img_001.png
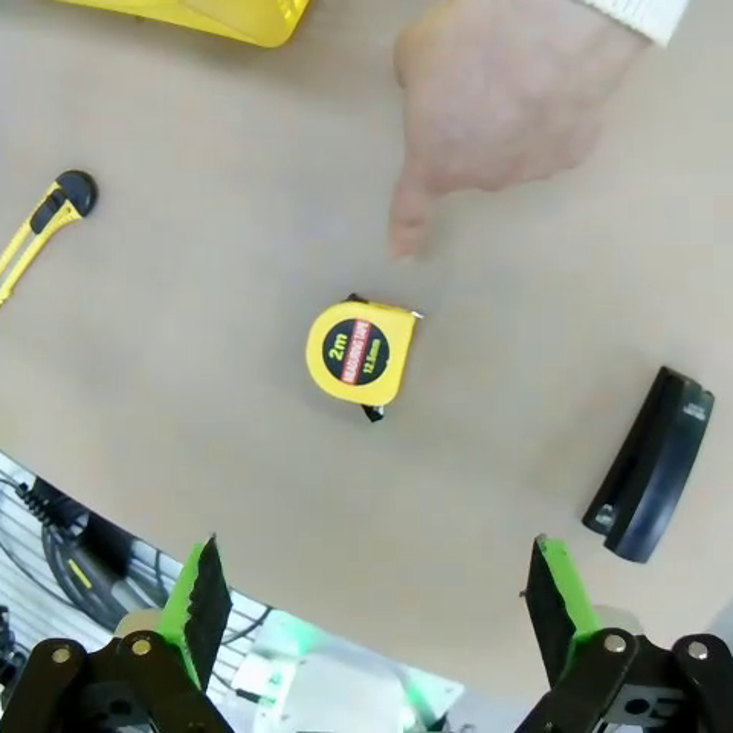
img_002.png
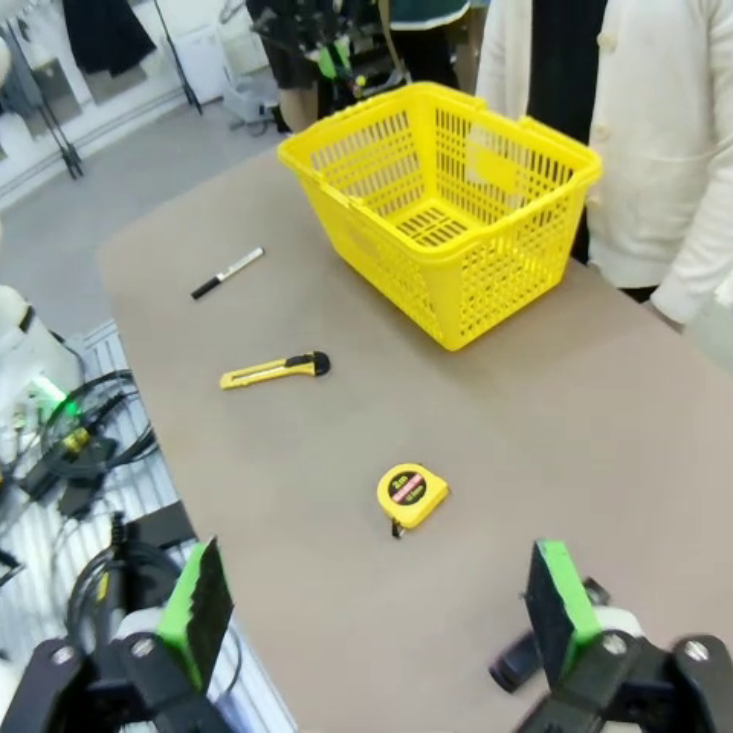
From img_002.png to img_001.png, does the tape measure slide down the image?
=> no
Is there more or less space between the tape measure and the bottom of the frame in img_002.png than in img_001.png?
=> less
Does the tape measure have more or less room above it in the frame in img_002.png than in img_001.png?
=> more
